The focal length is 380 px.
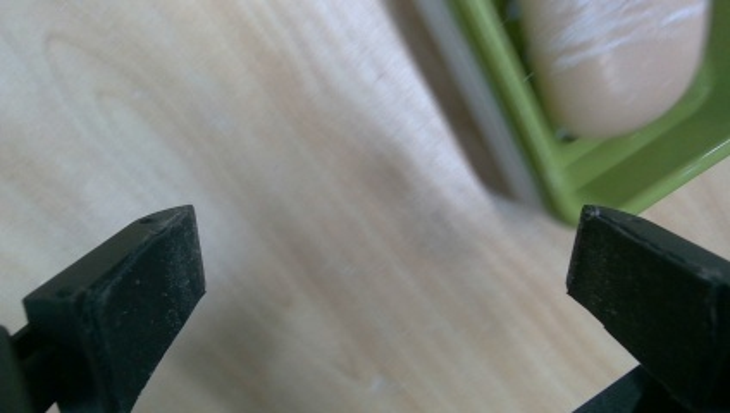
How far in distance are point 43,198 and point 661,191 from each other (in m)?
0.221

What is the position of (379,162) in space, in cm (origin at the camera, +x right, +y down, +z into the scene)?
(0.6, -1.7, 14.9)

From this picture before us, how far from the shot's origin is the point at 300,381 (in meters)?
0.167

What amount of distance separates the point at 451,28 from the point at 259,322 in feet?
0.437

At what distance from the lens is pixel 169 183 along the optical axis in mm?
138

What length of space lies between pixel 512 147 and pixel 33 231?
0.568 feet

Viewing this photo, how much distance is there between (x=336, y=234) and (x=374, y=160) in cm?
3.4

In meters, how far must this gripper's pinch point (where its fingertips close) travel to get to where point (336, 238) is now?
0.046

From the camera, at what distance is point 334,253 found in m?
0.155

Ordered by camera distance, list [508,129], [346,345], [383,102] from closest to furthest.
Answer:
[508,129], [383,102], [346,345]

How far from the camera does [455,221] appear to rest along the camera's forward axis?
160 millimetres

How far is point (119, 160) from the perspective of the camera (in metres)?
0.134

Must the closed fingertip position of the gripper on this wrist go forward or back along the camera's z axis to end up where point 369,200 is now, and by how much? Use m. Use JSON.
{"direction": "forward", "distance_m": 0.040}

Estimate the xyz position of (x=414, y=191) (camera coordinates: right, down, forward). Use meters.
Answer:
(0.020, -0.006, 0.154)

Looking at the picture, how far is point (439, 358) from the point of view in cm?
17.5

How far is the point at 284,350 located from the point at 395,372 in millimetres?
52

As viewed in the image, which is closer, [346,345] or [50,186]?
[50,186]

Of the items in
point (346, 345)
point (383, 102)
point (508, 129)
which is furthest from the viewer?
point (346, 345)

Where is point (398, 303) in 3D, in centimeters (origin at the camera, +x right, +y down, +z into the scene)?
(1.5, 4.3, 16.5)

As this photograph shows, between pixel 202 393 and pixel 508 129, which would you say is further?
pixel 202 393

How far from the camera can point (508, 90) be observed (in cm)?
11.3

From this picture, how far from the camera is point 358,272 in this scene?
0.521 feet

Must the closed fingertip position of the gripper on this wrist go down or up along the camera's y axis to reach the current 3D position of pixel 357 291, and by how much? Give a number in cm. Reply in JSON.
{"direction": "down", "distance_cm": 3.0}

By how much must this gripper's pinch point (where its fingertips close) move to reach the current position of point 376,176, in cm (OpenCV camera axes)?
(-0.4, -1.8, 3.8)

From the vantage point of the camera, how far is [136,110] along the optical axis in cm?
13.0

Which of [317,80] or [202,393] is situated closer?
[317,80]

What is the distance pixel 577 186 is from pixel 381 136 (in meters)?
0.079
